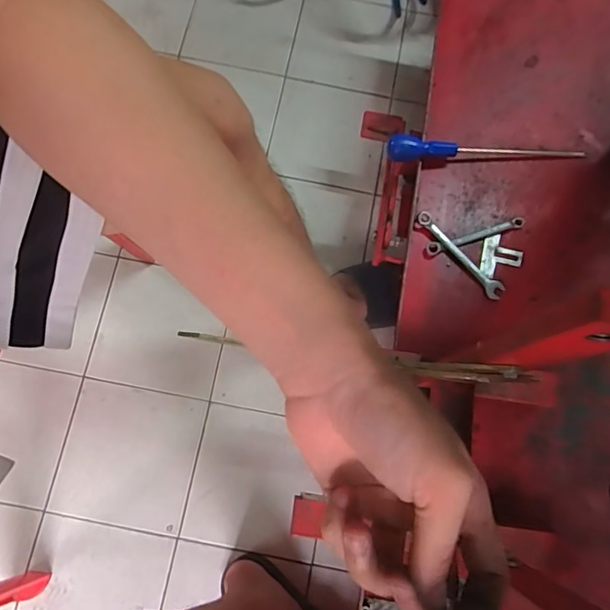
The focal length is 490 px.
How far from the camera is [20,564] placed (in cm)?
69.8

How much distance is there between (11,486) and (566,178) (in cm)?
89.6

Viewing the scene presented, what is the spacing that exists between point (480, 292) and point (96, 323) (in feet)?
1.911

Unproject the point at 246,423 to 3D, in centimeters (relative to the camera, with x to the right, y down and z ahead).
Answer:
(-9.0, 18.2, 75.9)

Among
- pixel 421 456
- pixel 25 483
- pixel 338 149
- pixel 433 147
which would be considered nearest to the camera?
pixel 421 456

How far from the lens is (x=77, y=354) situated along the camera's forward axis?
775mm

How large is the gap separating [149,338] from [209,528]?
0.991 feet

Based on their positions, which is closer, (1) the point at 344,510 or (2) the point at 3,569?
(1) the point at 344,510

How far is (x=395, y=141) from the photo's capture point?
0.646 m

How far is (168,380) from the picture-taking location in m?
0.774

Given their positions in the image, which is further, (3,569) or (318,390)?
(3,569)

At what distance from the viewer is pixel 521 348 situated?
0.322 metres

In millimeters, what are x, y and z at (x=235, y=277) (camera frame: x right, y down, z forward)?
(-33, -13, 235)

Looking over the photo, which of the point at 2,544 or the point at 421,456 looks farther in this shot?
the point at 2,544

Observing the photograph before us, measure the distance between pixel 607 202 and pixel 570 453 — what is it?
1.083ft

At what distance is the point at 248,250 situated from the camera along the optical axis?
0.232m

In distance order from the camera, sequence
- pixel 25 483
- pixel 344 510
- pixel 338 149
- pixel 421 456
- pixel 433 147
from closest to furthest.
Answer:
pixel 421 456
pixel 344 510
pixel 433 147
pixel 25 483
pixel 338 149

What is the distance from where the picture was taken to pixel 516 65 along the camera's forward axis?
2.286ft

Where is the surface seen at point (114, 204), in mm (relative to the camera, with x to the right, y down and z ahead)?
(-96, -50, 248)

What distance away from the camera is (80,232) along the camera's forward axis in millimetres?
333

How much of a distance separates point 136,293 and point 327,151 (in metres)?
0.403

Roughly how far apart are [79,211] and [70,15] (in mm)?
120

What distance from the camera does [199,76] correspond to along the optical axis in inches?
12.33
